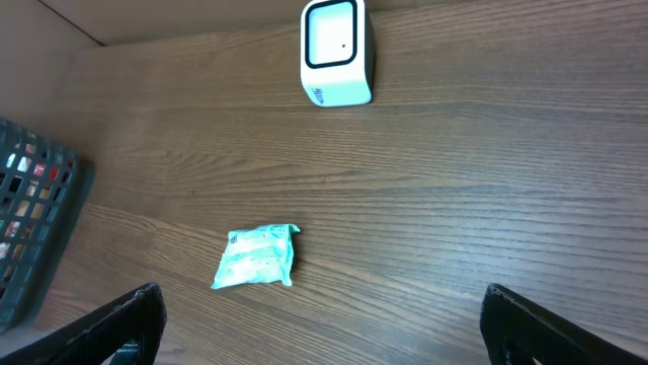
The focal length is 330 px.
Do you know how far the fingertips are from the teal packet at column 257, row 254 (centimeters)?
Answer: 33.8
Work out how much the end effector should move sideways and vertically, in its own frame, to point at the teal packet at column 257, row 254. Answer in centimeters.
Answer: left by 8.3 and down by 18.8
